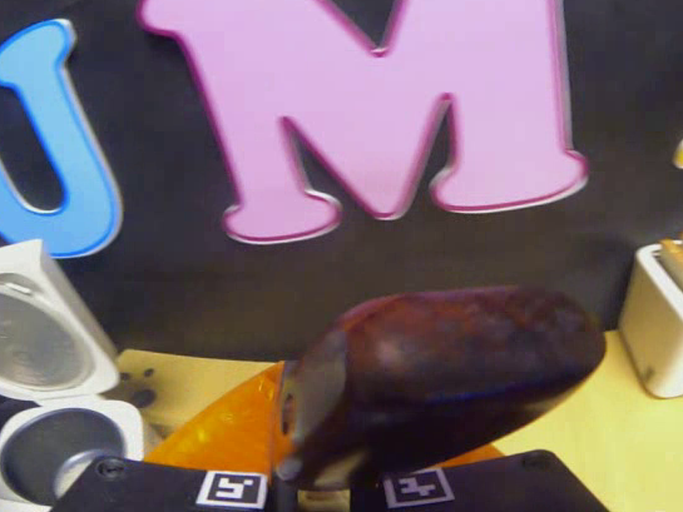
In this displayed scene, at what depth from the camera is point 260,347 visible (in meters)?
0.61

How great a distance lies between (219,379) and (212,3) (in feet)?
2.10

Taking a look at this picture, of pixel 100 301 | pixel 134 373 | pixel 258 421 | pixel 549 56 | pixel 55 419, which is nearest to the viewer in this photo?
pixel 258 421

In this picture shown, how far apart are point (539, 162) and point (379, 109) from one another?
16.6cm

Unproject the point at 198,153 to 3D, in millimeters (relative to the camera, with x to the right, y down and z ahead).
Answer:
(-132, -105, 344)

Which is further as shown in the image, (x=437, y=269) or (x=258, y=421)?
(x=437, y=269)

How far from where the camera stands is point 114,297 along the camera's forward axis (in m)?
0.52

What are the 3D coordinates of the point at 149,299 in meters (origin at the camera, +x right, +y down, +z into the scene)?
(-0.264, 0.078, 0.519)

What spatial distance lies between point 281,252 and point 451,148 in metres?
0.22

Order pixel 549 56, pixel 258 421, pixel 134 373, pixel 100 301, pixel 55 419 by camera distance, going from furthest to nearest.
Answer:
pixel 134 373, pixel 100 301, pixel 55 419, pixel 549 56, pixel 258 421

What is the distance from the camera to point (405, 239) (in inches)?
16.71

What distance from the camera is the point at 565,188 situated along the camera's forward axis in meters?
0.37

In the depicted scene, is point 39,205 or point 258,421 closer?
point 258,421

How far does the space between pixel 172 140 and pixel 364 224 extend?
8.27 inches

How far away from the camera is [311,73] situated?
28.7 centimetres

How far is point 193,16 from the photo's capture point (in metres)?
0.25

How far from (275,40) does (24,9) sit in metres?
0.27

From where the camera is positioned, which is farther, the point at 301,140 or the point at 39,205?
the point at 39,205

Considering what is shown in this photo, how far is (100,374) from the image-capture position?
39.6 centimetres

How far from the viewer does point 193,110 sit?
31.3 centimetres

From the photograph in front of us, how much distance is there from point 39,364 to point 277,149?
0.40m

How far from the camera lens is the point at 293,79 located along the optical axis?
29.1cm

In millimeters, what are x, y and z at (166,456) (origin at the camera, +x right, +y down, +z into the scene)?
(-41, 59, 83)
